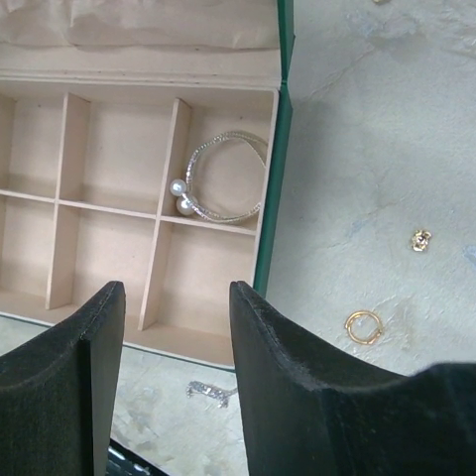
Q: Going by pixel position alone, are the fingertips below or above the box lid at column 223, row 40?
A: below
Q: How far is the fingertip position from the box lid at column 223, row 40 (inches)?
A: 6.2
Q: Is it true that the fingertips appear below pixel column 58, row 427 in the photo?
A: no
